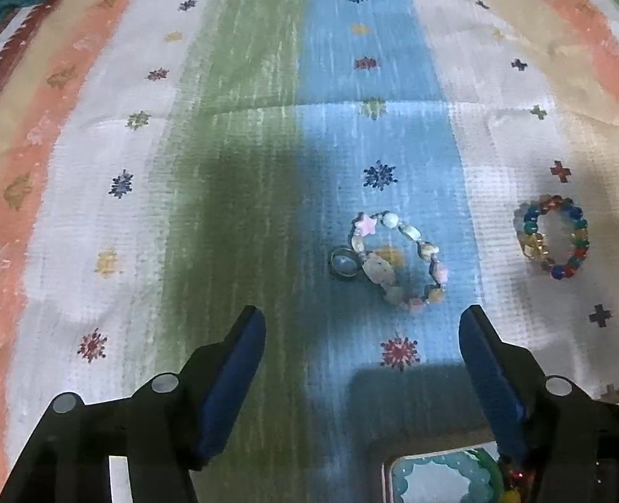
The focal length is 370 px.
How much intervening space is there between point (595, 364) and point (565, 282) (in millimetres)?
61

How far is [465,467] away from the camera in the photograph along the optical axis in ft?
0.541

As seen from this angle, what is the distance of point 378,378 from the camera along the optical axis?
19.4cm

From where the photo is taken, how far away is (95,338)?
203 mm

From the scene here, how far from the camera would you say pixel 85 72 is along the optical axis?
0.297 metres

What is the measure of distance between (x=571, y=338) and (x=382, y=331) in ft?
0.408

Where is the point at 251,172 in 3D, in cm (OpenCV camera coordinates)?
(-4.0, -5.3, 24.5)

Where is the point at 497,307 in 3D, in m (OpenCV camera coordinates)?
(0.113, 0.036, 0.202)

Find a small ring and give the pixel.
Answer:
[343,262]

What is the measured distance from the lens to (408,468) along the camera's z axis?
168mm

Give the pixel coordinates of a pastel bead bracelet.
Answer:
[403, 260]

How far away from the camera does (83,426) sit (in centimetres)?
6.9

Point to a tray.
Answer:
(385,481)

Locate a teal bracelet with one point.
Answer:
(442, 497)

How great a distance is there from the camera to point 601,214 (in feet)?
0.704

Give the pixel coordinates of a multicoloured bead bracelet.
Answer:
[553,240]

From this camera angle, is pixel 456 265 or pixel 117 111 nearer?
pixel 456 265

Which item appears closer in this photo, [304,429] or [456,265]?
[304,429]

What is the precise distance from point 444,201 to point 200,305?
16.7 cm

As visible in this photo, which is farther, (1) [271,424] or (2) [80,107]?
(2) [80,107]

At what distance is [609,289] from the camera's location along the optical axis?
0.637ft

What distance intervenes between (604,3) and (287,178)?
0.572m
